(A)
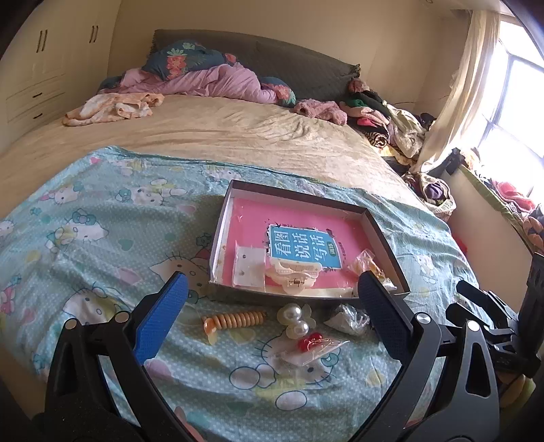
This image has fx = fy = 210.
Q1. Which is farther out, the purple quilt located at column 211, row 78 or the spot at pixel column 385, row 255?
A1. The purple quilt located at column 211, row 78

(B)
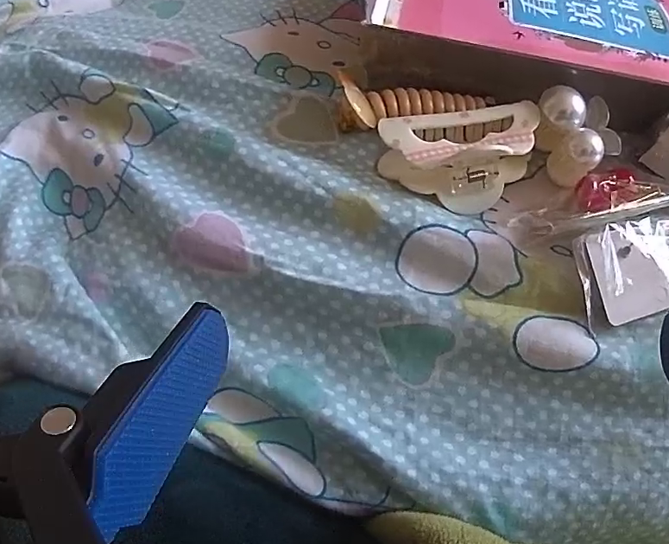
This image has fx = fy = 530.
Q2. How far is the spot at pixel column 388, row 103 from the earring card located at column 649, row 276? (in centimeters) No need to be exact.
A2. 14 cm

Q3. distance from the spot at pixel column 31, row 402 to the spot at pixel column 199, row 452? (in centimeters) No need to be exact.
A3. 7 cm

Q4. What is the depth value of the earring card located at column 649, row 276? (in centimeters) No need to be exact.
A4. 20 cm

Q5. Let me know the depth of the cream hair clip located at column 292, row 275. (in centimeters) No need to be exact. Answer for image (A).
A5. 26 cm

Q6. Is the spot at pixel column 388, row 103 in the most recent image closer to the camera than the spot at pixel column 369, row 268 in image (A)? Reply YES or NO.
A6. YES

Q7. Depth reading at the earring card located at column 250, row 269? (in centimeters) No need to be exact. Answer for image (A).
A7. 27 cm

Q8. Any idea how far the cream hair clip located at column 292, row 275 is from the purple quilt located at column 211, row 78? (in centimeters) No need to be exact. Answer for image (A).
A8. 142 cm

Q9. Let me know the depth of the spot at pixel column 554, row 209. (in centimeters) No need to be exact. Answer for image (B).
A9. 22 cm

